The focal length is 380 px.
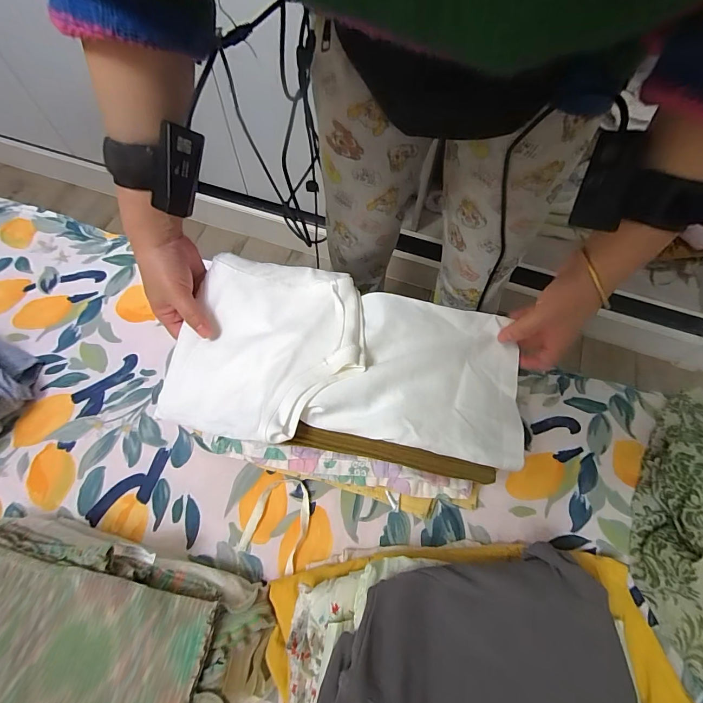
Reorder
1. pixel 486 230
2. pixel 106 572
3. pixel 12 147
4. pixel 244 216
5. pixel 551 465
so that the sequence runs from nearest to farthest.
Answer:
pixel 106 572, pixel 551 465, pixel 486 230, pixel 244 216, pixel 12 147

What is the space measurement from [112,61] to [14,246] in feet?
1.219

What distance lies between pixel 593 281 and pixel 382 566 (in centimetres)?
30.0

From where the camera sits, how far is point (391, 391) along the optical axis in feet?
1.159

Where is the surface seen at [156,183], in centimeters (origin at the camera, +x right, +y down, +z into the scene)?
(-16.8, -14.4, 32.4)

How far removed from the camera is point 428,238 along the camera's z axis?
1.061m

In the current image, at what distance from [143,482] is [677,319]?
132.8 cm

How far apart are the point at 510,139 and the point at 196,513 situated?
52.7 centimetres

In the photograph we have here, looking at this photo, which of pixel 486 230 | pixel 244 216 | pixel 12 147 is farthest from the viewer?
pixel 12 147

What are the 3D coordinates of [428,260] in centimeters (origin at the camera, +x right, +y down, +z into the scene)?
(21.5, -25.3, 105.4)

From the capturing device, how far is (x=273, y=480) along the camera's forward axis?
414 mm

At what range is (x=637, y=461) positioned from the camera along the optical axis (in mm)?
429

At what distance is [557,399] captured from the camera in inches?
18.08

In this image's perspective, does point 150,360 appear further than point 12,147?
No

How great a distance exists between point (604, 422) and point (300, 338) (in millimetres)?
371

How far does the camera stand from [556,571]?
0.995ft

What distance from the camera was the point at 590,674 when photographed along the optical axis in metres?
0.270

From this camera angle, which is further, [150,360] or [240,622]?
[150,360]

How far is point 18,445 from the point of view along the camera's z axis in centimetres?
41.9

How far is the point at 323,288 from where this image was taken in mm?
401

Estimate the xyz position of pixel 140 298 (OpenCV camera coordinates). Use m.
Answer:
(-0.277, -0.069, 0.496)

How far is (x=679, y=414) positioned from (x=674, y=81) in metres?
0.367

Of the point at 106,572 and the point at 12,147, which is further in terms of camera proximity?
the point at 12,147
